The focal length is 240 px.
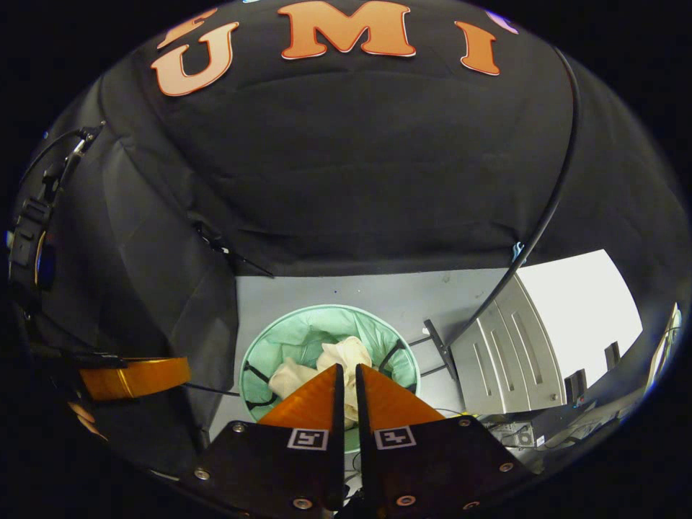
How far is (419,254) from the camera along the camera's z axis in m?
1.075

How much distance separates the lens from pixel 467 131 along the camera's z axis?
1.853 feet

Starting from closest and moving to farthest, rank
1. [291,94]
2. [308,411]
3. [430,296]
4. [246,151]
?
[308,411] → [291,94] → [246,151] → [430,296]

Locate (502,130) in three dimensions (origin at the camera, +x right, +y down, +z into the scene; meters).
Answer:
(0.539, -0.508, 0.539)

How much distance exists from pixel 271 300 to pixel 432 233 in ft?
2.898

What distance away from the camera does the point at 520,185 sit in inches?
28.17

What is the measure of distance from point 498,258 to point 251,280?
1.416 metres

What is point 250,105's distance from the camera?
479 millimetres

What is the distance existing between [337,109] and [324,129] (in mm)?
81

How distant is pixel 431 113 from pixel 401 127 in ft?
0.367

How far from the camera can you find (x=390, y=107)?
0.517m

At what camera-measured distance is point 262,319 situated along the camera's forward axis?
3.541 ft

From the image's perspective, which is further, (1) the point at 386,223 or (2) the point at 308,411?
(1) the point at 386,223

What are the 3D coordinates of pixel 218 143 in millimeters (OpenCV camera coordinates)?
(-412, -432, 575)

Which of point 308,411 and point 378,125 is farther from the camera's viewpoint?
point 378,125

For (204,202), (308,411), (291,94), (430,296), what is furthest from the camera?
(430,296)

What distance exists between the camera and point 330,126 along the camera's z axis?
57.0 cm

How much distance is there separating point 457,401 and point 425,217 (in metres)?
0.818

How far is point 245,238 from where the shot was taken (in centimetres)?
103.6

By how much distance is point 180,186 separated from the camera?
0.693 meters

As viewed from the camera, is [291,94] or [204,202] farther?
[204,202]

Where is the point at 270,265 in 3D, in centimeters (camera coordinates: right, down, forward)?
(-40.9, 3.7, 120.4)

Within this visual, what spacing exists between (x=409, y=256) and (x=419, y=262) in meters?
0.062
